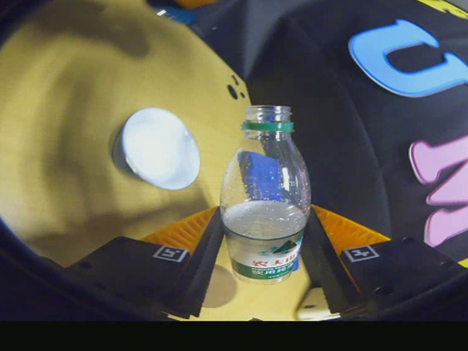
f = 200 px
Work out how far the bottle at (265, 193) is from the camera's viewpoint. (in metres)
0.114 metres

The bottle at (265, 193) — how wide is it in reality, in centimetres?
5.6 centimetres

